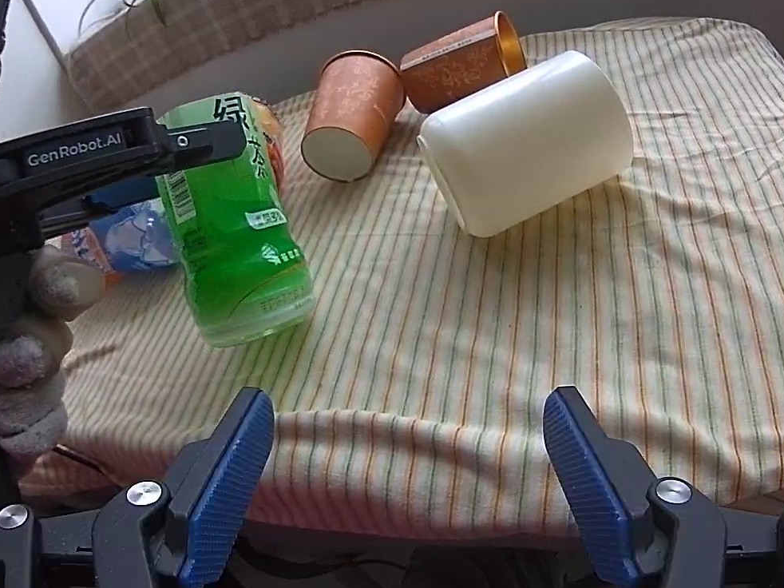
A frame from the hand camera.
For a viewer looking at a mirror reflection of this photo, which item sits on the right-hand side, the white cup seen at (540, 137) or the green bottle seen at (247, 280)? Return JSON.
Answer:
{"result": "the green bottle"}
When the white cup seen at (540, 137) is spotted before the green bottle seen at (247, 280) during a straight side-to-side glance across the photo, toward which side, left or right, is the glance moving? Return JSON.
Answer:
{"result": "left"}
